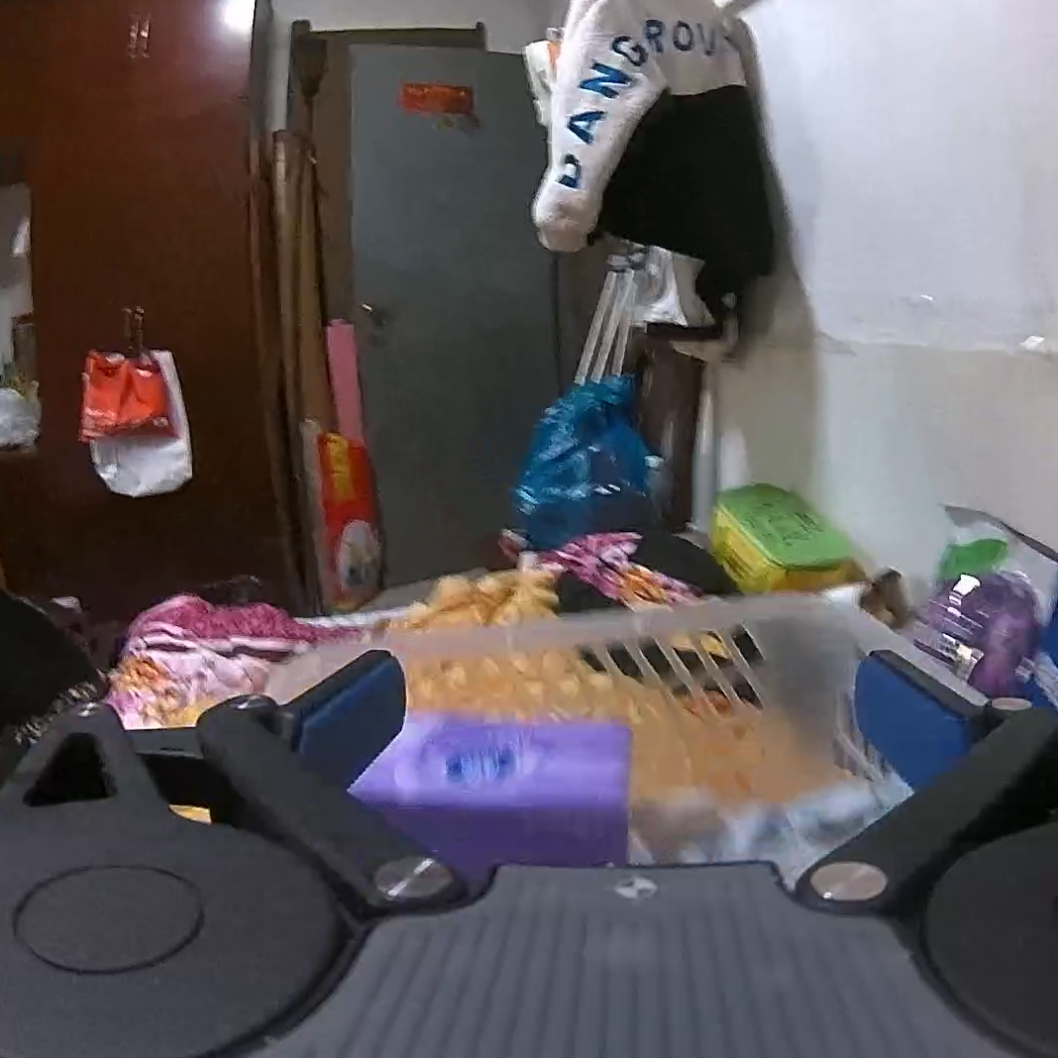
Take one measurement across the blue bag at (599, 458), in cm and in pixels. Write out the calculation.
Actual size ≈ 29.6 cm
Edges: (520, 475), (648, 449)
Size in pixels = √((648 − 520)² + (475 − 449)²) = 131 px
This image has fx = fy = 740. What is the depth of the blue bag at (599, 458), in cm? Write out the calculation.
Distance from the camera = focal length × actual size ÷ size in pixels = 740 × 29.6 ÷ 131 = 167.2 cm
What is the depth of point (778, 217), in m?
1.33
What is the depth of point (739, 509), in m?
1.34
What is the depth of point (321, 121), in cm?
232.1
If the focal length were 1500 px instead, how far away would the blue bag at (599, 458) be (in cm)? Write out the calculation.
Distance from the camera = focal length × actual size ÷ size in pixels = 1500 × 29.6 ÷ 131 = 338.9 cm
